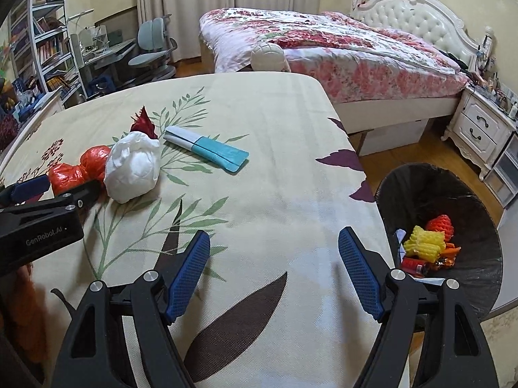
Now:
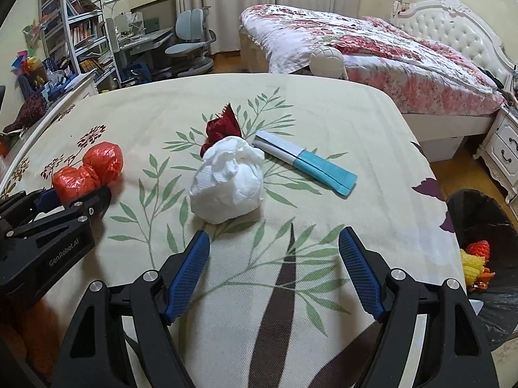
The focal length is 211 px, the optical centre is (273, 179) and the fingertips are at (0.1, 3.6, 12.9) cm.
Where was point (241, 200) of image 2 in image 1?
[135, 180]
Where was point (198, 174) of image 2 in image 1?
[107, 163]
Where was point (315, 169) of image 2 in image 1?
[209, 152]
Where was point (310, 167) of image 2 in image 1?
[204, 151]
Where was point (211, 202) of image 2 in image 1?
[115, 183]
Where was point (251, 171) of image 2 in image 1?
[146, 157]
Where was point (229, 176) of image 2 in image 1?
[123, 160]
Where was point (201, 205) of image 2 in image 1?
[111, 188]
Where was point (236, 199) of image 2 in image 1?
[131, 179]
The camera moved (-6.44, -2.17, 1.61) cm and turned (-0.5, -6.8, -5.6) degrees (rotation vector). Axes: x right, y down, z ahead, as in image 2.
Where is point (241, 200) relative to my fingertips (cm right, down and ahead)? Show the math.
Same point in image 1: (135, 180)
Lens distortion: too large to triangulate
Depth by eye ≈ 12.2 cm
Right of the camera = (x - centre x) · depth / focal length = (241 - 273) · 12.2 / 211 = -1.9 cm
Down from the camera = (y - centre y) · depth / focal length = (200 - 179) · 12.2 / 211 = 1.2 cm
From the fingertips = (right, down, depth) - fingertips = (-1.9, 1.2, 12.2) - (0.1, 3.6, 12.9) = (-2.0, -2.4, -0.7) cm
Between the fingers? no
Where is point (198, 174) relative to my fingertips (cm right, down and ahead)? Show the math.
Same point in image 1: (107, 163)
Lens distortion: too large to triangulate
Depth by eye ≈ 12.2 cm
Right of the camera ≈ -4.6 cm
Down from the camera ≈ -0.3 cm
From the fingertips = (right, down, depth) - fingertips = (-4.6, -0.3, 12.2) - (0.1, 3.6, 12.9) = (-4.7, -3.9, -0.7) cm
Between the fingers? no
